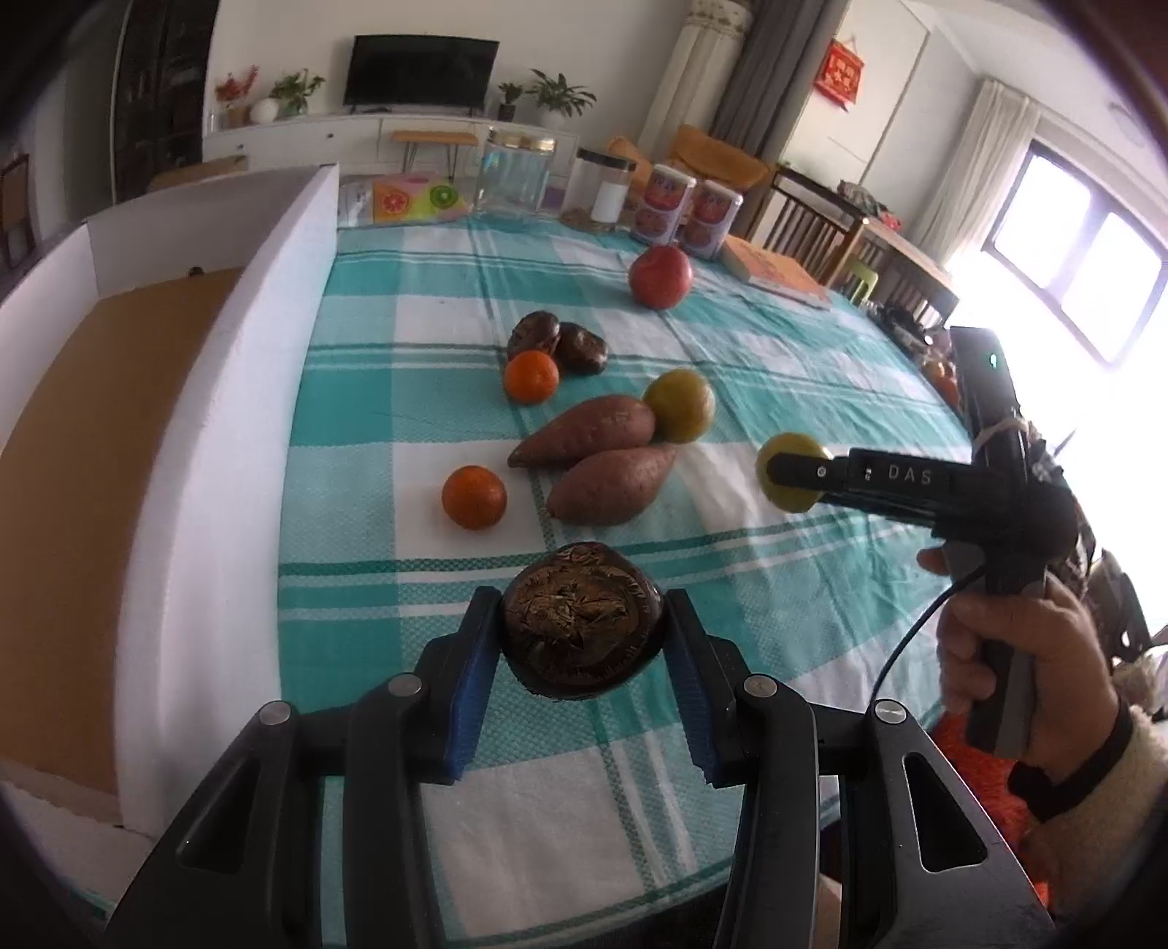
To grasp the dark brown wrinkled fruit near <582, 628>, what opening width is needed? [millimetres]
39 mm
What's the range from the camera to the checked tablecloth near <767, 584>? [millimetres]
250 mm
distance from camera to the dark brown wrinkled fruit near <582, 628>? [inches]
3.8 in
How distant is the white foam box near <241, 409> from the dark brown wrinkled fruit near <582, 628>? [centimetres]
14.9 cm
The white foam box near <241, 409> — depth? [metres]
0.136 m
